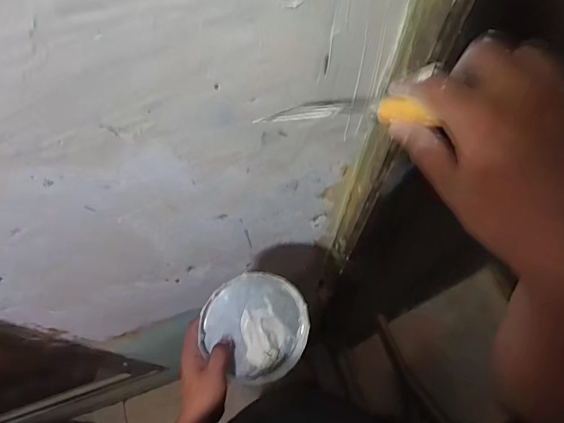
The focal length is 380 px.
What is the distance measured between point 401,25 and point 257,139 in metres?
0.17

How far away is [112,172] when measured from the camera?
378 mm

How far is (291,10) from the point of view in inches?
11.33

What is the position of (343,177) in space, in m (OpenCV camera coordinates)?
(0.088, -0.050, 0.549)

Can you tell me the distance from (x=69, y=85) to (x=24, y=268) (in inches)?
11.94

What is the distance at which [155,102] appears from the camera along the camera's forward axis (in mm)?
324

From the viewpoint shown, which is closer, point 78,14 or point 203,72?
point 78,14

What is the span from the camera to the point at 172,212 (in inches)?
18.96

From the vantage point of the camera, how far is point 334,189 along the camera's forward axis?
58.1 cm

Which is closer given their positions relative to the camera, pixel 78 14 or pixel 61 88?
pixel 78 14

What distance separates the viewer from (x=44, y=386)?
59.69 inches

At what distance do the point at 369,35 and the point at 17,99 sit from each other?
0.28 metres

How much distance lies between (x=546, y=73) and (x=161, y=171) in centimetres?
33.4

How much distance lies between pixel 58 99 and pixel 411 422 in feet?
3.21

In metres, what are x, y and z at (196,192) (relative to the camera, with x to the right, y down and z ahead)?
(-0.103, -0.023, 0.460)

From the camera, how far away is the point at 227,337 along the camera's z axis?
0.52m

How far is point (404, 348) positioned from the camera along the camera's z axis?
32.20 inches

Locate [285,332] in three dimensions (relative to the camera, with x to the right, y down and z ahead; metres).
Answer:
(0.006, 0.174, 0.549)

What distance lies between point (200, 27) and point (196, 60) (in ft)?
0.09

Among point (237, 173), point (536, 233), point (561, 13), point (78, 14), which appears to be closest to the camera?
point (536, 233)

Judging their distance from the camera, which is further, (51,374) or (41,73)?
(51,374)

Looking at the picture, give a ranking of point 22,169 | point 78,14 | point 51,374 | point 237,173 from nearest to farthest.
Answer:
point 78,14 < point 22,169 < point 237,173 < point 51,374

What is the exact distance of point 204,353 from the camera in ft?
1.66
